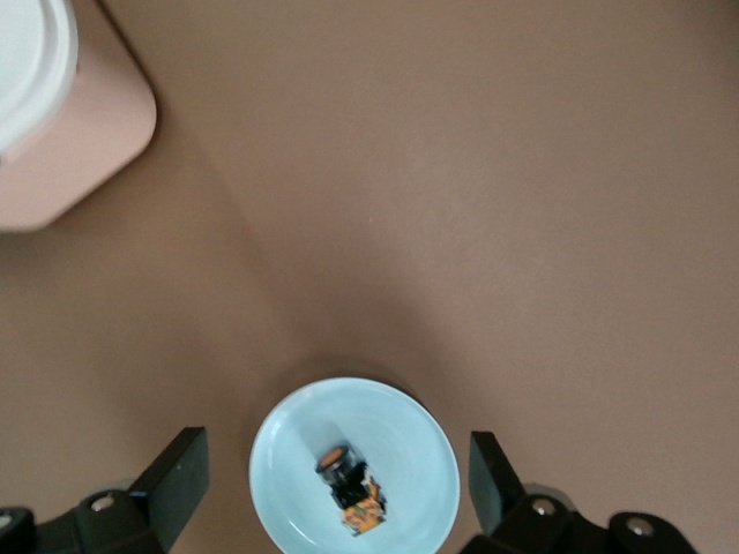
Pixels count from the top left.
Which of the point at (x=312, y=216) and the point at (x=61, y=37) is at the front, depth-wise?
The point at (x=61, y=37)
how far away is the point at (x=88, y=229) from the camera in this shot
426 millimeters
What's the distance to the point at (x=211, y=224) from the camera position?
411 millimeters
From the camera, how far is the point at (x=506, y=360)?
385 millimeters
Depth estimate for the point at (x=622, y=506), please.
379 millimeters
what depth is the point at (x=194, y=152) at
410 millimeters
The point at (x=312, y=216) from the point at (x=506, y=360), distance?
211 millimeters
